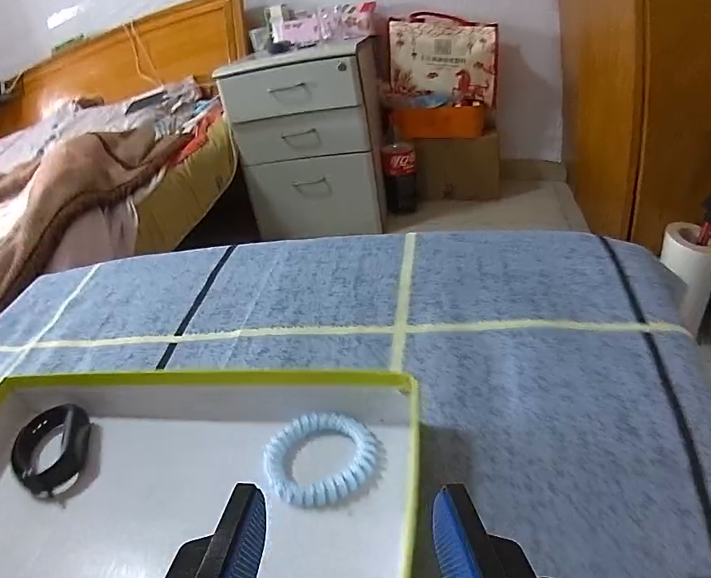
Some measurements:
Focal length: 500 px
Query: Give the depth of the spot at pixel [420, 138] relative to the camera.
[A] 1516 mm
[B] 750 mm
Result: A
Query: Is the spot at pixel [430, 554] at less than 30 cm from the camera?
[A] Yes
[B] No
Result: A
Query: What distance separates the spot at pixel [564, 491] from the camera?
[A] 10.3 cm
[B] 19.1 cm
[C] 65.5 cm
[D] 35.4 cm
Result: B
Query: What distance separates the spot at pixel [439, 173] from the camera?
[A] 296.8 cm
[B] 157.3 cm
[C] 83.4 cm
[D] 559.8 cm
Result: B
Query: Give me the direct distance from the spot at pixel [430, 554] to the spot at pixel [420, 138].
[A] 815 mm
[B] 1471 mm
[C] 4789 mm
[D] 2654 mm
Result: B
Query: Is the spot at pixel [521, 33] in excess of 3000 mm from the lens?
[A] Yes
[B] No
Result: B
